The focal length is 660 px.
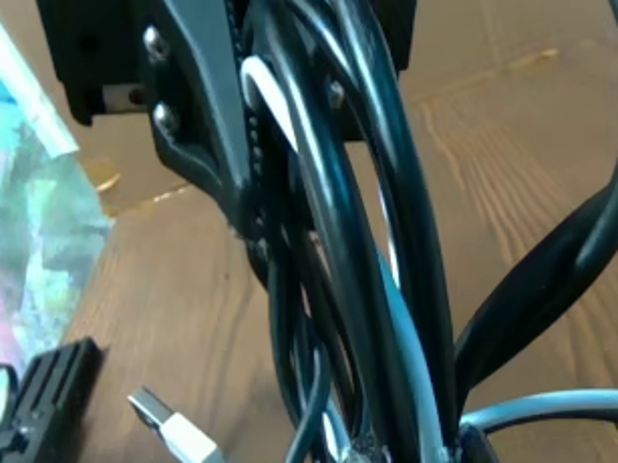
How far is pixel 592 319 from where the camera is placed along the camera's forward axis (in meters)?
0.430

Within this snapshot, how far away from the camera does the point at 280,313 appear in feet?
0.455

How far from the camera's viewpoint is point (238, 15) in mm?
171

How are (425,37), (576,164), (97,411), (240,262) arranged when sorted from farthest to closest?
1. (425,37)
2. (240,262)
3. (576,164)
4. (97,411)

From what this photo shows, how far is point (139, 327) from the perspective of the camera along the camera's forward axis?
0.675 meters

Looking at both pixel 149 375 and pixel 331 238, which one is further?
pixel 149 375

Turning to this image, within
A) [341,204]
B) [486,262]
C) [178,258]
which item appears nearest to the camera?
[341,204]

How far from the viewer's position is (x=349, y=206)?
87 mm

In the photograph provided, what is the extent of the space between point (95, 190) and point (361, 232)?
948 mm

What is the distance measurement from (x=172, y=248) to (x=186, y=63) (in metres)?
0.680

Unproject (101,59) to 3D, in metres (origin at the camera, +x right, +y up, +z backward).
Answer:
(-0.055, 0.047, -0.190)

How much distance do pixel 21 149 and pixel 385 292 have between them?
3.184 ft

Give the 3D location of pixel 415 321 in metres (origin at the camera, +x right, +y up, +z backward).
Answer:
(0.015, -0.012, -0.089)

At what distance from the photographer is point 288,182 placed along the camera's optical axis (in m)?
0.128

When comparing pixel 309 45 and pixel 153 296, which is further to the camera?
pixel 153 296

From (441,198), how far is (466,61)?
0.325 metres

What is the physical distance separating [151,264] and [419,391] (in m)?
0.736

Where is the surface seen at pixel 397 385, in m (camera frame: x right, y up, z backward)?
(0.012, -0.020, -0.083)

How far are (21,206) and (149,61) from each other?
2.969 feet

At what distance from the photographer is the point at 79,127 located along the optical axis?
0.943m

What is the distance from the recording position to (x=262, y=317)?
599mm

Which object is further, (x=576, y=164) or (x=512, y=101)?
(x=512, y=101)

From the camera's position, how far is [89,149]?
95.6cm
